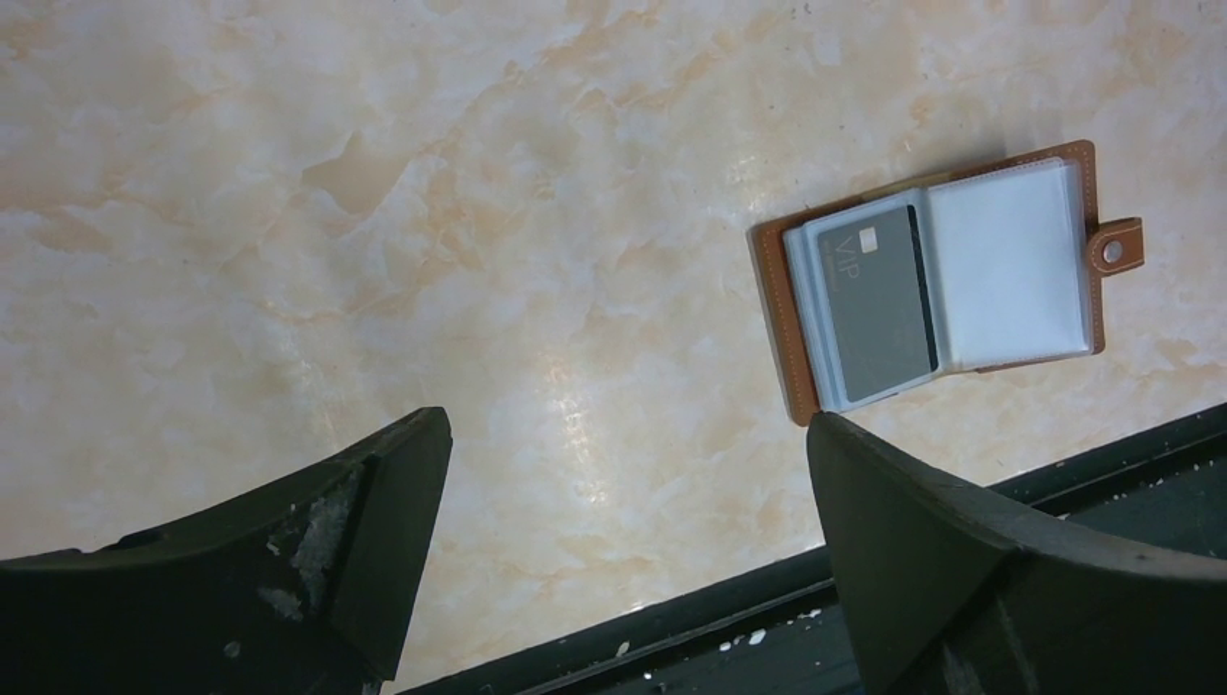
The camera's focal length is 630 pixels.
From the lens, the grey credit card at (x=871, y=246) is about 29 cm away.
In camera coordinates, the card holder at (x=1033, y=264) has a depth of 29 cm.
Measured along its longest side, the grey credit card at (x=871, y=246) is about 8 cm.
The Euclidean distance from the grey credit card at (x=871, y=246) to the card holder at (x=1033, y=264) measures 7 cm.
